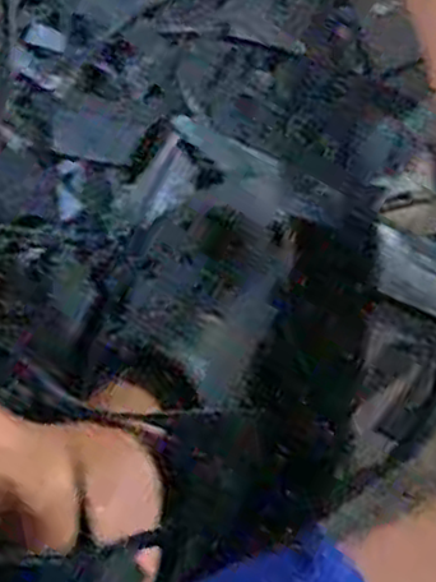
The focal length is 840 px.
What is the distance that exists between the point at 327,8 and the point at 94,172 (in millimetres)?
215

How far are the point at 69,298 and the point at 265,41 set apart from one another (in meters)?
0.237

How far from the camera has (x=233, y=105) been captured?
1.984ft

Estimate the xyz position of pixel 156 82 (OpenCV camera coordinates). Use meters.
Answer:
(-0.045, -0.152, 0.597)

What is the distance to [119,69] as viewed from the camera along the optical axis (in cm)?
59.2

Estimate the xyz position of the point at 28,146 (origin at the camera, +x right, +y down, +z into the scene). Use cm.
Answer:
(-13.2, -10.1, 57.3)

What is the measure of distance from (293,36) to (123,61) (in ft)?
0.425

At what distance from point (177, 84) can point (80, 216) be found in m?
0.120

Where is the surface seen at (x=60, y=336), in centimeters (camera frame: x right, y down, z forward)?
(-10.5, 2.9, 56.3)

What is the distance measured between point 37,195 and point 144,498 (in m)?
0.217

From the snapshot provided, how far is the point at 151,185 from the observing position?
582 mm

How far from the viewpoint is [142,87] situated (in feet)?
1.949

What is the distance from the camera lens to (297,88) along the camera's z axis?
1.991 ft

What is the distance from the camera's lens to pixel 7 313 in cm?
56.4

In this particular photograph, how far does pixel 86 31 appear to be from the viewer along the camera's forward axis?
0.586m

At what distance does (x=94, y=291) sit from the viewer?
569 millimetres

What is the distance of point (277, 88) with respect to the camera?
60.7 centimetres

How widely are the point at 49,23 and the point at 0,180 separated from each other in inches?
4.68
